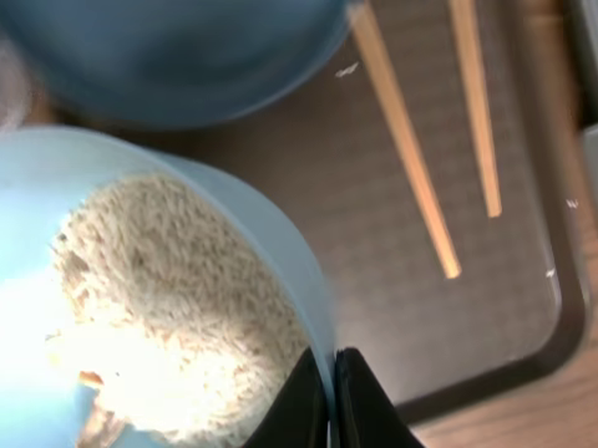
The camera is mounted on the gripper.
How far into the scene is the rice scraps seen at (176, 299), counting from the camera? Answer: Roughly 0.128 m.
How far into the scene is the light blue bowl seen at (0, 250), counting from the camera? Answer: Roughly 0.127 m.
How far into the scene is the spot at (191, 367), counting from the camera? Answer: Roughly 0.129 m.
